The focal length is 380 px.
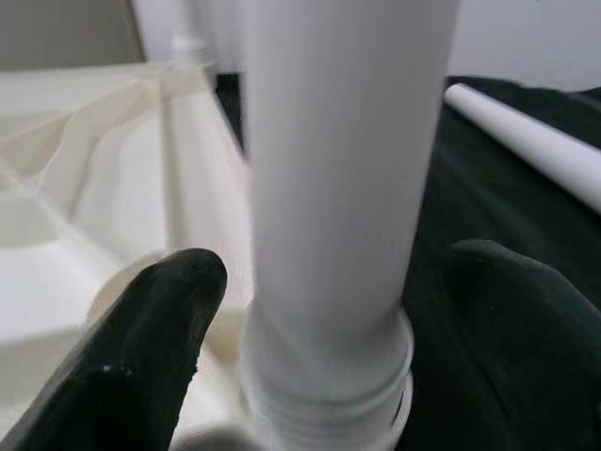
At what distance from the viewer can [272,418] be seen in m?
0.094

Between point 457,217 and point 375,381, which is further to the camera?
point 457,217

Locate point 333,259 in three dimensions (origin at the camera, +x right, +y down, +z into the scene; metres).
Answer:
(0.007, 0.007, 0.075)

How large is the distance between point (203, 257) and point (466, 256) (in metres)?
0.061

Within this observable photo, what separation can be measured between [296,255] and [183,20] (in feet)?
1.655

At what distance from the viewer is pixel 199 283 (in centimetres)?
7.9

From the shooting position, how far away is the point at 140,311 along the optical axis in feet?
0.213

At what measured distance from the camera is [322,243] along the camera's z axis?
0.240 feet

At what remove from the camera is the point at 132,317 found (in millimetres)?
64

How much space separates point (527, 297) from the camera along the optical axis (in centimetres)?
7.0

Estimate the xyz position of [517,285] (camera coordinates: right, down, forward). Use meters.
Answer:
(0.042, 0.012, 0.073)

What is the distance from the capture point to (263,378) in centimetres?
9.5

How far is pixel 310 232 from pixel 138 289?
3.4 centimetres

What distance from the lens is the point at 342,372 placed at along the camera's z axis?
8.8cm

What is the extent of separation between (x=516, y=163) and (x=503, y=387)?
12.48 inches

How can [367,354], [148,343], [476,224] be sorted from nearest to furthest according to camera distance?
[148,343] → [367,354] → [476,224]

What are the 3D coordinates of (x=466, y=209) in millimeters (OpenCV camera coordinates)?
(126, -12, 289)

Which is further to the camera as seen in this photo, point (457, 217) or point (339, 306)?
point (457, 217)

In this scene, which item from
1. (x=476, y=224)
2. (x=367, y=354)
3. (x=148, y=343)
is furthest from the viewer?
(x=476, y=224)

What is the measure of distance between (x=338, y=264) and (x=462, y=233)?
0.215 meters

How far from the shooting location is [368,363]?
0.298 feet

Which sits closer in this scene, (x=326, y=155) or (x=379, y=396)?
(x=326, y=155)
